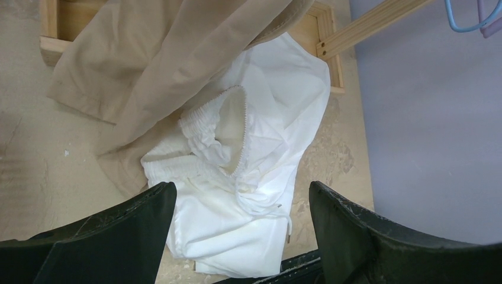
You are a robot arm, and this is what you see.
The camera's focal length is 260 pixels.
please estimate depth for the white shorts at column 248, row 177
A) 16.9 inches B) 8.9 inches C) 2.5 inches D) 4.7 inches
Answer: A
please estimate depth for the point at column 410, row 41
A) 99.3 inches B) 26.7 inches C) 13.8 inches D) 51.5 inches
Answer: B
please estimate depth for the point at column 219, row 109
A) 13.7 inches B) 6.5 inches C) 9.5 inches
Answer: A
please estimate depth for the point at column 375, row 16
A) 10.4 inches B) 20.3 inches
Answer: B
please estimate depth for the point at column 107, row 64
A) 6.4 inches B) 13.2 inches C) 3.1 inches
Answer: B
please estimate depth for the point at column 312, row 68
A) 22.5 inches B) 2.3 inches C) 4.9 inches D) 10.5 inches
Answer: A
